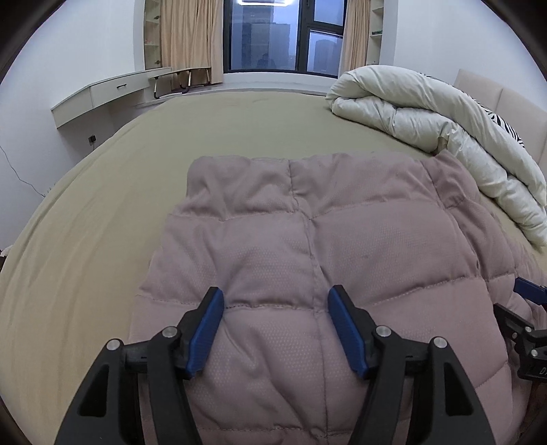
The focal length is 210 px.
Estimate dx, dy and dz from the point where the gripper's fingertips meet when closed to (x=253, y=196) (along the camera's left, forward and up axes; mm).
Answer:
(15, 19, 64)

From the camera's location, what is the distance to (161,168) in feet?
1.023

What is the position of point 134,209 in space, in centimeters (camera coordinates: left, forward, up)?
(18.5, 23.3, 3.7)

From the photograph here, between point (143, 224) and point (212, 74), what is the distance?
2.614 metres

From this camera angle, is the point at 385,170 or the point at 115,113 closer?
the point at 385,170

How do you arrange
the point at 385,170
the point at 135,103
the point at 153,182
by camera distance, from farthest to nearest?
the point at 135,103 → the point at 153,182 → the point at 385,170

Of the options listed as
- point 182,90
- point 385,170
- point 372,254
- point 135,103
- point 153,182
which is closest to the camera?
point 372,254

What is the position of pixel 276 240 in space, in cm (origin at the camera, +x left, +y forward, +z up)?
(-0.1, 12.4, -0.2)

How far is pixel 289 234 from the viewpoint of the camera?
12.7 centimetres

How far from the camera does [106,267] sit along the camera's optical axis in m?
0.167

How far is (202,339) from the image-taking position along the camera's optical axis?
75 mm

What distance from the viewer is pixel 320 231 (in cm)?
13.0

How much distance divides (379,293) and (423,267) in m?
0.034

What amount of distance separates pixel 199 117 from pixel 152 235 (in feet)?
1.757

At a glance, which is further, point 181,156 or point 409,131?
point 409,131

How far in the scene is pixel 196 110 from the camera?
647 mm

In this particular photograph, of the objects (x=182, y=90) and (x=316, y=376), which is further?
(x=182, y=90)

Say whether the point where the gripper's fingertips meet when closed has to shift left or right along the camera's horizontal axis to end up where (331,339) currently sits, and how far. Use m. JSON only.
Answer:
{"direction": "right", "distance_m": 0.027}

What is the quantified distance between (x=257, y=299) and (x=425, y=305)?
0.312 ft

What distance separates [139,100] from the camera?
141.6 cm

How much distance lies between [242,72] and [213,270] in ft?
9.612

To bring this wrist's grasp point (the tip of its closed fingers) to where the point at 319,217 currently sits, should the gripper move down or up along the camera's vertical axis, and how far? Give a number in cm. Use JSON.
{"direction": "up", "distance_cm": 4.8}

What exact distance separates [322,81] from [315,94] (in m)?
0.929

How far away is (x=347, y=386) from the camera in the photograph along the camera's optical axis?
68mm

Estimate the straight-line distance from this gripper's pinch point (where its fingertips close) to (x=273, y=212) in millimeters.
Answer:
53

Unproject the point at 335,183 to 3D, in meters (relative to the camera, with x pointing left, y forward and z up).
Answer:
(-0.045, 0.147, 0.040)

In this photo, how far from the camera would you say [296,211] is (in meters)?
0.141
